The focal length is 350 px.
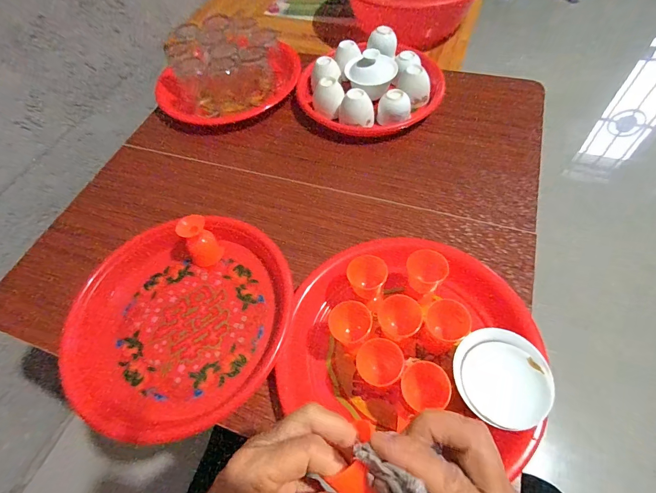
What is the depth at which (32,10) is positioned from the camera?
61.1cm

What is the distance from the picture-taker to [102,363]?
393 millimetres

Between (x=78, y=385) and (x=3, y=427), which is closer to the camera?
(x=78, y=385)

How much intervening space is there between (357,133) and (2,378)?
2.787ft

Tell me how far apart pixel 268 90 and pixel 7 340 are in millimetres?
719

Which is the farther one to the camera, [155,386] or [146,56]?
[146,56]

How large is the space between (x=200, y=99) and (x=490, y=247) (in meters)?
0.558

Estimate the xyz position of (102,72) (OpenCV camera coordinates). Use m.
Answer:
(-0.473, -0.364, 0.737)

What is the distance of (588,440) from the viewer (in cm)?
80.3

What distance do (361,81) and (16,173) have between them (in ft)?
2.107

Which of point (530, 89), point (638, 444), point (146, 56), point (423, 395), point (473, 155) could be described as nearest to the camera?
point (423, 395)

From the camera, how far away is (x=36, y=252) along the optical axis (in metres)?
0.502

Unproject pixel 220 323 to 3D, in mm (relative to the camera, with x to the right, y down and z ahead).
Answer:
(-125, 90, 412)

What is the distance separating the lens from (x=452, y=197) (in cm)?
49.2

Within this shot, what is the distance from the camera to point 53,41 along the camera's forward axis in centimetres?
65.1

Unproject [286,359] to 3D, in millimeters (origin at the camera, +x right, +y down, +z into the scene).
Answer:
(-43, 117, 364)

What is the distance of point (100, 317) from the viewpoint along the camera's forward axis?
0.419 meters

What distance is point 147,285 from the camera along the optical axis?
1.461 feet

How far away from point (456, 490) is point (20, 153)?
83.2 cm

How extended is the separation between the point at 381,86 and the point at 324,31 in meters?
0.355

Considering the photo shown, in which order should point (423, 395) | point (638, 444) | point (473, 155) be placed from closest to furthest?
1. point (423, 395)
2. point (473, 155)
3. point (638, 444)

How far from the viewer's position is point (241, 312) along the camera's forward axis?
1.361ft

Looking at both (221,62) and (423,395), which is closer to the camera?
(423,395)
